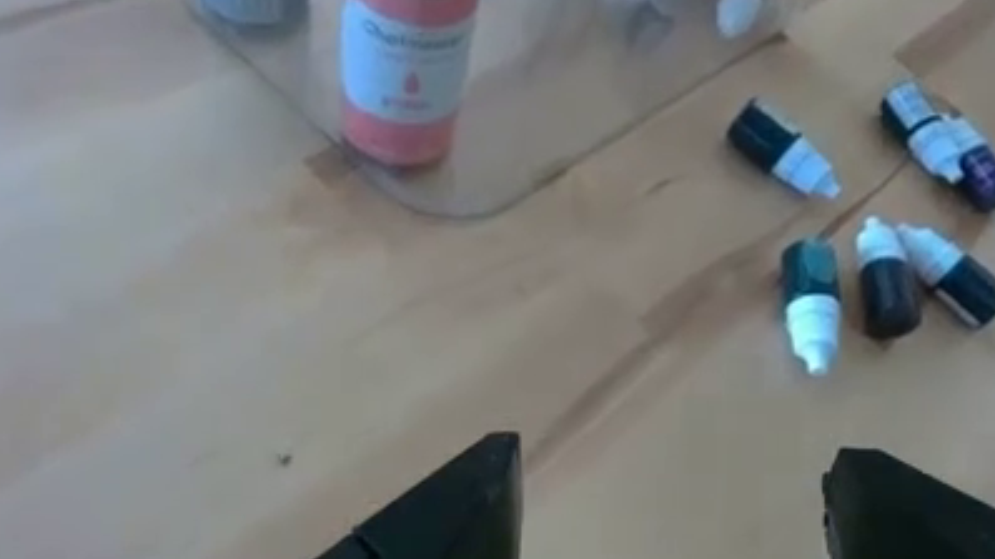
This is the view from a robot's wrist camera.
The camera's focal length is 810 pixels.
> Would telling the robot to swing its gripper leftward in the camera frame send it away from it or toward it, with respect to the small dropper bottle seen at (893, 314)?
away from it
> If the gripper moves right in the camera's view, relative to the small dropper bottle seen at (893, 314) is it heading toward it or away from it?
toward it
